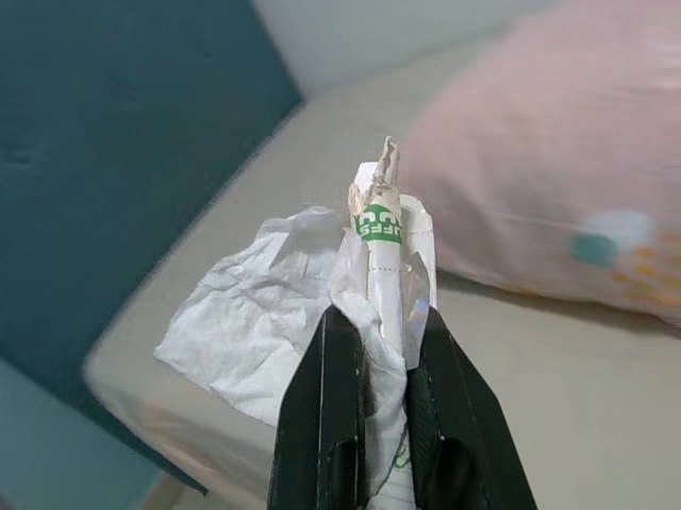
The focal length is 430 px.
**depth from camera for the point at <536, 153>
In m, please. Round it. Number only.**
0.31

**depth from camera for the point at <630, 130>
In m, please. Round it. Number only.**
0.27

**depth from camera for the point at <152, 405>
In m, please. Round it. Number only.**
0.57

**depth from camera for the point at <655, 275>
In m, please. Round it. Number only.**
0.27

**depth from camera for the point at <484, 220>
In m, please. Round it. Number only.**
0.34

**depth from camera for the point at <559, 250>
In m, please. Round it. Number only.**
0.31

